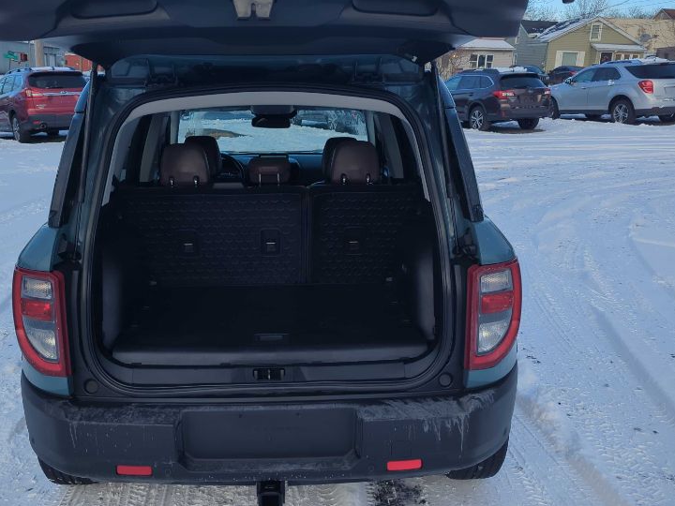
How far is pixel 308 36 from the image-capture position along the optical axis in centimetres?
203

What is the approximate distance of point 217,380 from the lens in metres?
2.15

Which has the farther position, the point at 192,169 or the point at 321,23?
the point at 192,169

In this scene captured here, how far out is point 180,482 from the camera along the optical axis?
2086 millimetres

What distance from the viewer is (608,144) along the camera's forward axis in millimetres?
13440

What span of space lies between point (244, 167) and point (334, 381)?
2316 millimetres

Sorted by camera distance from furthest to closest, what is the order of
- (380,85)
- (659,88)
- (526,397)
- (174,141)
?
(659,88)
(174,141)
(526,397)
(380,85)

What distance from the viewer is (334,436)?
2.11 m

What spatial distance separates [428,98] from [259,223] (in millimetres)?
1086

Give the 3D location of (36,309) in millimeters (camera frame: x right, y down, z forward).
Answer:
(-1056, 200, 2080)

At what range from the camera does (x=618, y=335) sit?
418cm

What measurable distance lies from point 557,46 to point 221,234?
55847 millimetres

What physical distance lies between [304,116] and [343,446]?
269cm

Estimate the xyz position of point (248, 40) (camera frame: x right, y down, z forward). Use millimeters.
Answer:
(-306, -734, 2071)

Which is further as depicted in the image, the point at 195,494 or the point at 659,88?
the point at 659,88

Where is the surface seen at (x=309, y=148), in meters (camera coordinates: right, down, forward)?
(-0.22, -0.83, 4.82)

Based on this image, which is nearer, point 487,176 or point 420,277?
point 420,277

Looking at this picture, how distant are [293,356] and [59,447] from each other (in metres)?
0.86

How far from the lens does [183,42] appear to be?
6.74ft

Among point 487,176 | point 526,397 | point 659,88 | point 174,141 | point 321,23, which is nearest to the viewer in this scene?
point 321,23

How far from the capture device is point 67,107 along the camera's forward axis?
1348cm

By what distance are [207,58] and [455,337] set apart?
1.38 meters

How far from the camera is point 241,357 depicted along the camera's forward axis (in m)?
2.21
